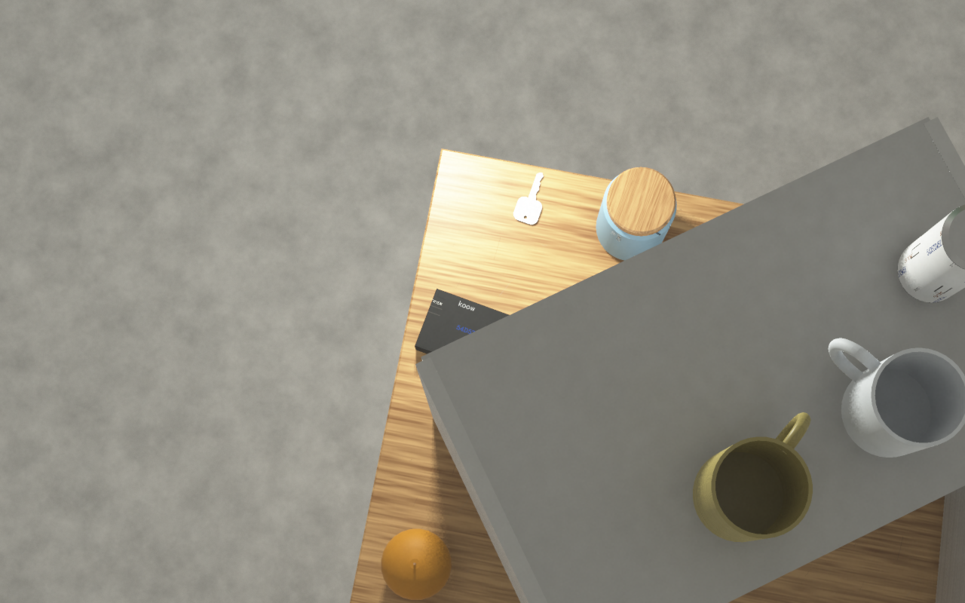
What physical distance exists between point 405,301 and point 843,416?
4.487 feet

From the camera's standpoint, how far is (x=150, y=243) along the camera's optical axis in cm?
256.4

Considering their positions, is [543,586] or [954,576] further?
[954,576]

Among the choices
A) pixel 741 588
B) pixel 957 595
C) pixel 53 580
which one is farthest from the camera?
pixel 53 580

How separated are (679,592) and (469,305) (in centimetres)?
52.0

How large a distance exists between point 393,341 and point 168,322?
0.37m

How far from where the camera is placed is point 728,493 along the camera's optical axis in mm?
1240

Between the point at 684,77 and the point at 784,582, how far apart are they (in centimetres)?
118.8

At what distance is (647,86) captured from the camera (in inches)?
102.79

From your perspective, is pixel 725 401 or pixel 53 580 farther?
pixel 53 580

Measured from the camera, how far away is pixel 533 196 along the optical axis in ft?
5.62

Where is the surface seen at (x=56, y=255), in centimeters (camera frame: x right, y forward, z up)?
(-70.7, 256.1, 7.7)

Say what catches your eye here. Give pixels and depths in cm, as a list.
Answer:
- mug (755, 486): 124.1 cm

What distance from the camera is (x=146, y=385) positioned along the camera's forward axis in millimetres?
2521

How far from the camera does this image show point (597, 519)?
48.83 inches

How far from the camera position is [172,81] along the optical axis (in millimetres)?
2615

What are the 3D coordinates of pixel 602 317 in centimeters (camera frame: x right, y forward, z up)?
(9.9, 127.0, -1.3)

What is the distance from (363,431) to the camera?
250.7 cm
